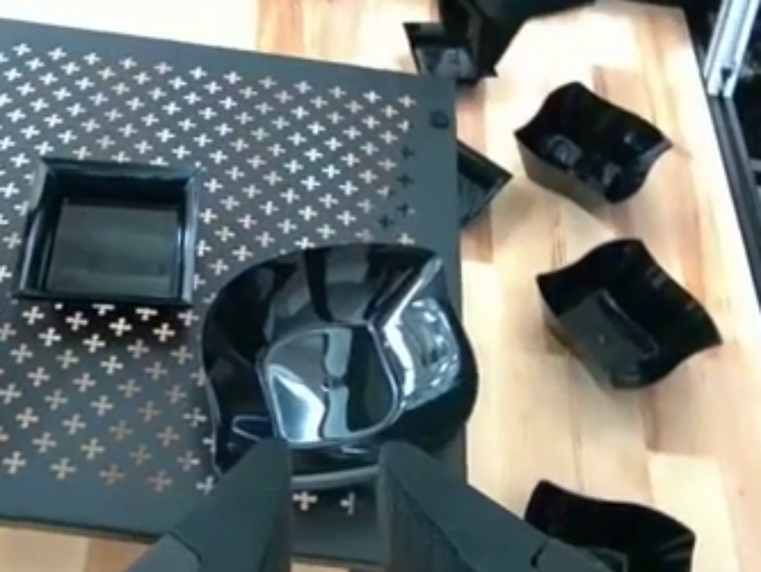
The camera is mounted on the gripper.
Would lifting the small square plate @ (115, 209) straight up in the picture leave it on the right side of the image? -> no
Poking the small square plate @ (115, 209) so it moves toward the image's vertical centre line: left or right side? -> left
